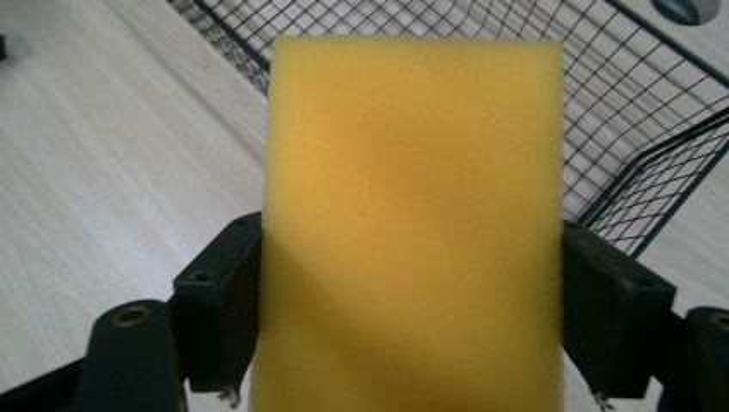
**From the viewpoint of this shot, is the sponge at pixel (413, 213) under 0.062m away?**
No.

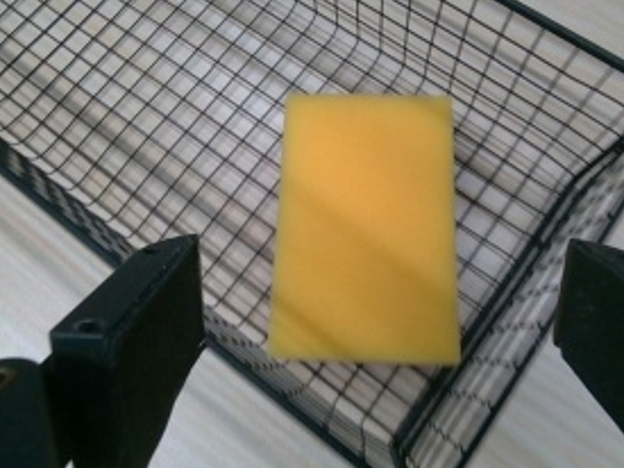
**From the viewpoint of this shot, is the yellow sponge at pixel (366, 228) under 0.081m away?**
No.

